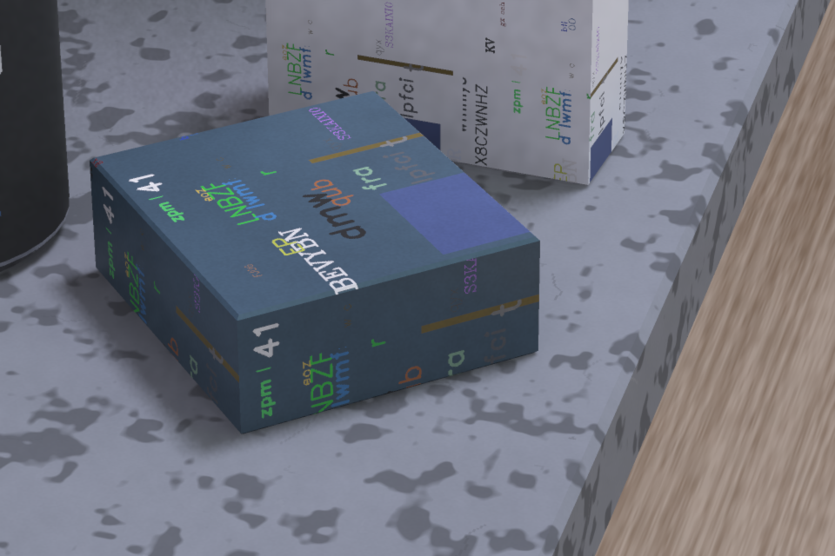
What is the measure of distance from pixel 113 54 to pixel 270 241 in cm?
15.6

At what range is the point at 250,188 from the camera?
0.739m

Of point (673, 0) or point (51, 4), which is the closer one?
point (51, 4)

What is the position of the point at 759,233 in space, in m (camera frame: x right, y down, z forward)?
(0.230, -0.030, 2.292)

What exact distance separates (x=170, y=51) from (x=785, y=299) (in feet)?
4.562

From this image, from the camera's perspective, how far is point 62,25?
2.870 feet

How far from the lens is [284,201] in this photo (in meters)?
0.734

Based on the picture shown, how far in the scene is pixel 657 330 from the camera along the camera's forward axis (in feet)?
2.473

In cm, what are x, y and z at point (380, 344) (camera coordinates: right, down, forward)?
(-0.8, 1.4, 71.3)

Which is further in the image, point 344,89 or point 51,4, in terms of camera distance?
point 344,89

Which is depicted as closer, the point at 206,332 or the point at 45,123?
the point at 206,332

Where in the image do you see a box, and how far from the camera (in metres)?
[314,259], 0.713 metres

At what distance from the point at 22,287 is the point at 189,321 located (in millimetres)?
58

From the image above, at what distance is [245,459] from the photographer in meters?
0.700

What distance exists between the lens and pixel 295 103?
81.8 cm

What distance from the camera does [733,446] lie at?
81.33 inches

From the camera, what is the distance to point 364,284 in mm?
705

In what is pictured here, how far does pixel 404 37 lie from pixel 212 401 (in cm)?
12.1
